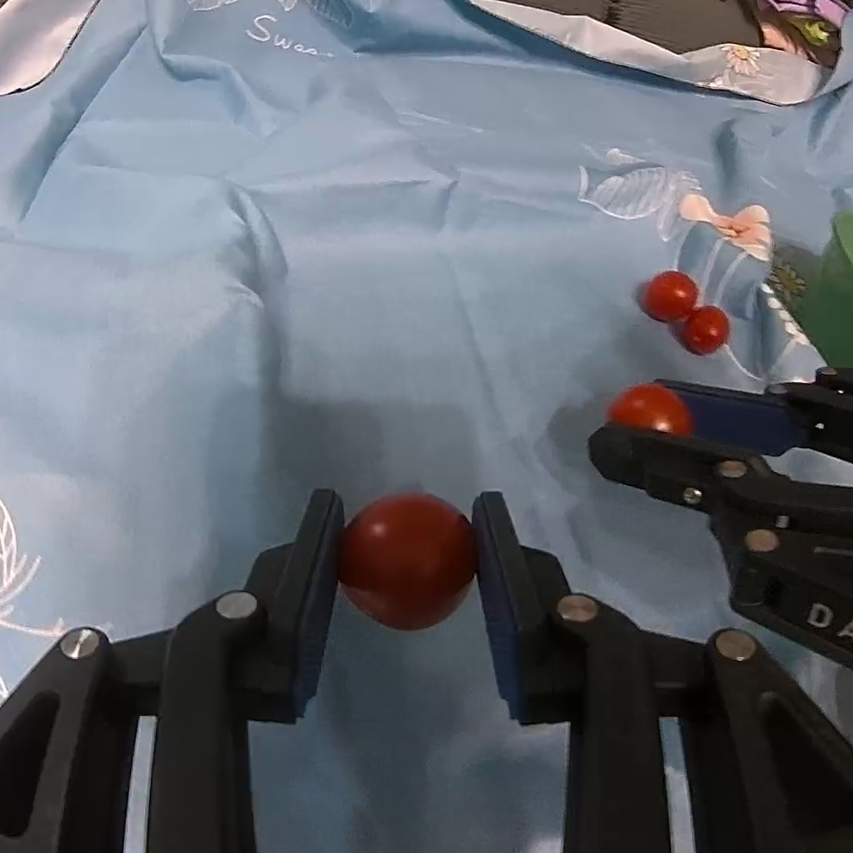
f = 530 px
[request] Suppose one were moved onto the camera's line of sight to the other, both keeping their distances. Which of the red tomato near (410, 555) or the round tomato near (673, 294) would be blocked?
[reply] The round tomato
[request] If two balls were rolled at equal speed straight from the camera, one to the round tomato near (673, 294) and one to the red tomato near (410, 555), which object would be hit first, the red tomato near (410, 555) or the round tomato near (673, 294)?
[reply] The red tomato
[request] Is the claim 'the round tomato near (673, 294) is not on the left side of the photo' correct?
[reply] Yes
